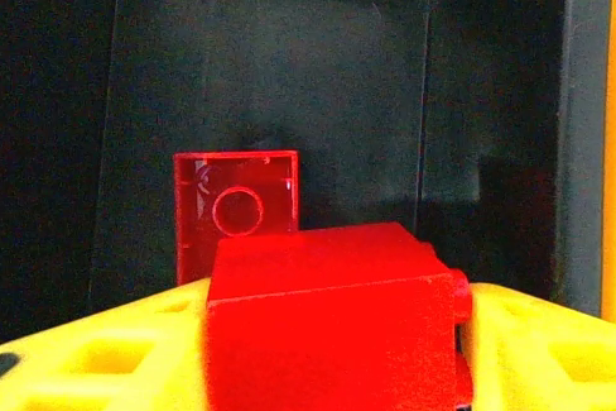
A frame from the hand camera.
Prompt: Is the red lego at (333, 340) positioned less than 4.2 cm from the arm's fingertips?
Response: Yes

